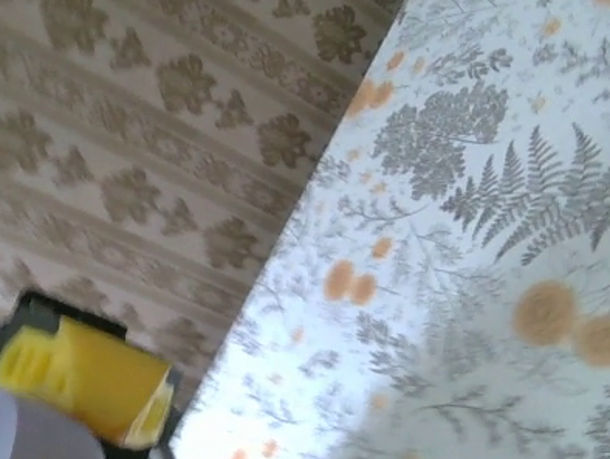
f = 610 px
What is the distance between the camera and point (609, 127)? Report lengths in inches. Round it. Approx. 16in.
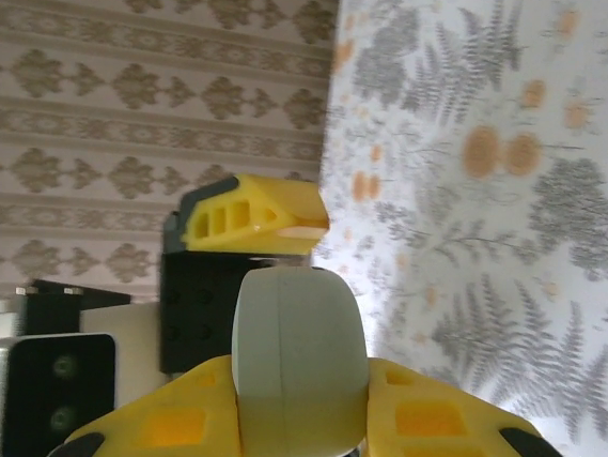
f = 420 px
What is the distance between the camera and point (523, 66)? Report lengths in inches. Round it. Approx. 11in.
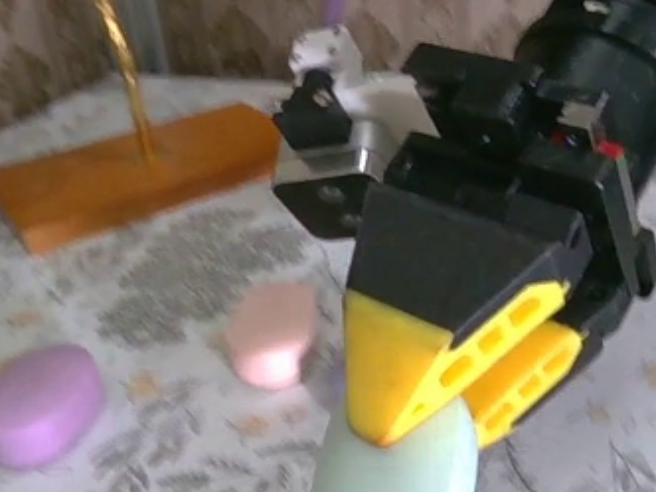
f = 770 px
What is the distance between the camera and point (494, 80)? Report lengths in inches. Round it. Approx. 8in.
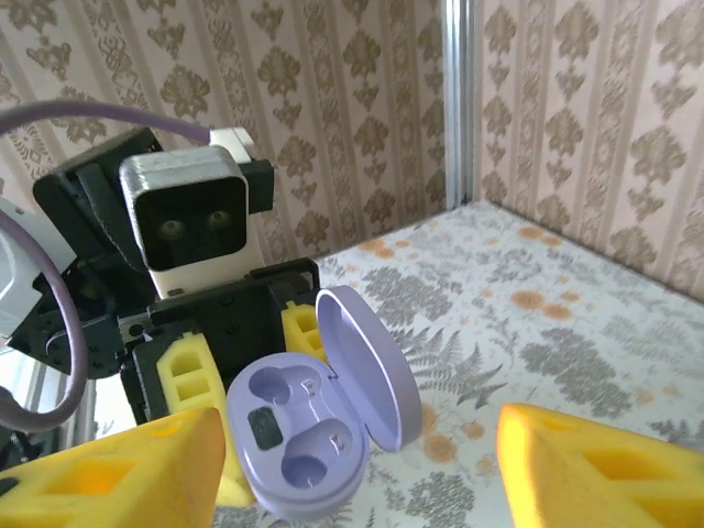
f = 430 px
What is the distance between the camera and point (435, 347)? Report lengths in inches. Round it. Approx. 21in.
